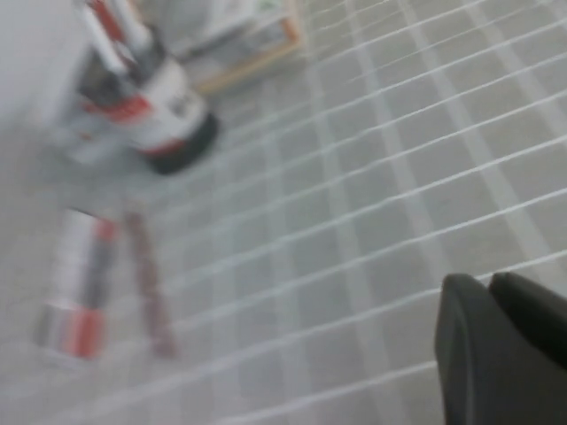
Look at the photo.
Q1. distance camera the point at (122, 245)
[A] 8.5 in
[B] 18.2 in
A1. B

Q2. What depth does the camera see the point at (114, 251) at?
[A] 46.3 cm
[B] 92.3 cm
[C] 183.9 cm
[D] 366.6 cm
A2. A

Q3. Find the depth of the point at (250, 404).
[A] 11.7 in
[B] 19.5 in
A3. A

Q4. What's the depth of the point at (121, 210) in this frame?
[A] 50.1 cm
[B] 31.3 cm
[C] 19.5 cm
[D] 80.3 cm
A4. A

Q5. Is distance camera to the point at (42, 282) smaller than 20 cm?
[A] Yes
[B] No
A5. B

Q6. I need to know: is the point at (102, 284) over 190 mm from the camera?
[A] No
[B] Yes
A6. B

